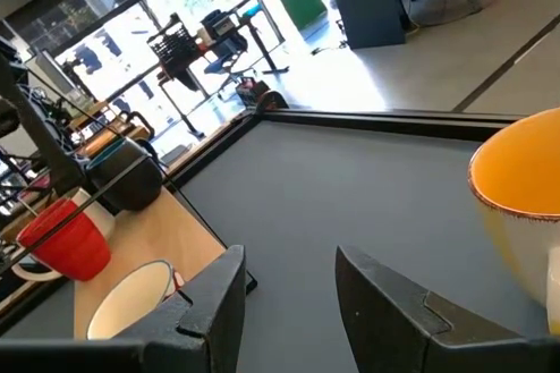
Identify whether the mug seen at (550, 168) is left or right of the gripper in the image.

Right

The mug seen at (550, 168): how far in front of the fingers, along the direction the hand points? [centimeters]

11.6 cm

